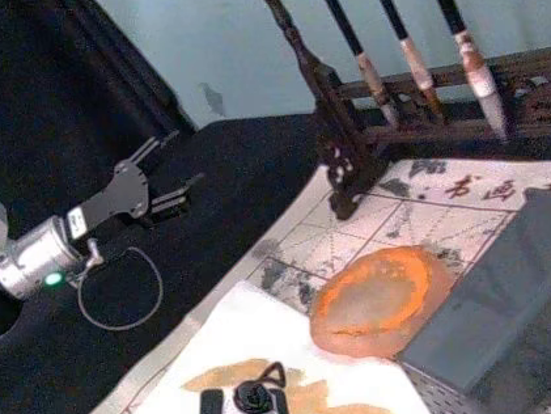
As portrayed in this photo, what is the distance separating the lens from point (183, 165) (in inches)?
35.98

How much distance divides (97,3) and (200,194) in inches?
18.93

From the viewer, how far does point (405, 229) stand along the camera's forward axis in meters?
0.436

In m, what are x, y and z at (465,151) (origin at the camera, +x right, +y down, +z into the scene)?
(0.162, -0.047, 0.467)

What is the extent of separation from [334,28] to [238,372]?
15.50 inches

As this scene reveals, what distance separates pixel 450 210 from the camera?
1.386 feet

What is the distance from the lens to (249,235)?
580 millimetres

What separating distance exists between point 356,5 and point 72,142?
2.160ft

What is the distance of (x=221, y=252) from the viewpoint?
0.586 meters

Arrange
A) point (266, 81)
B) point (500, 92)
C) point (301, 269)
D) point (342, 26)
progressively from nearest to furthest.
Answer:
point (500, 92) < point (342, 26) < point (301, 269) < point (266, 81)

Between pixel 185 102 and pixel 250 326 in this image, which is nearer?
pixel 250 326

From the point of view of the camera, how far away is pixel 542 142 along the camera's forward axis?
1.385 ft

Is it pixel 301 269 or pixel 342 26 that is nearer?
pixel 342 26

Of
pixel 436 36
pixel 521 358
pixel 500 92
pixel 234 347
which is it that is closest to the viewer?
pixel 521 358

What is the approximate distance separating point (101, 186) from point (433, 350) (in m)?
0.895

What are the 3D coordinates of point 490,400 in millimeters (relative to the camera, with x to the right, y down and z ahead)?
(94, 86, 233)

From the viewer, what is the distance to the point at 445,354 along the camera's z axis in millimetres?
244

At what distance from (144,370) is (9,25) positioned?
2.469 ft

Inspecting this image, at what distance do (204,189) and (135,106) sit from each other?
14.41 inches

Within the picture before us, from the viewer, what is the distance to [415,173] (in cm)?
48.8

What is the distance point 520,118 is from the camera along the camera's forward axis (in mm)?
357

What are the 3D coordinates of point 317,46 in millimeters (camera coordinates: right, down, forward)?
(48, -192, 640)
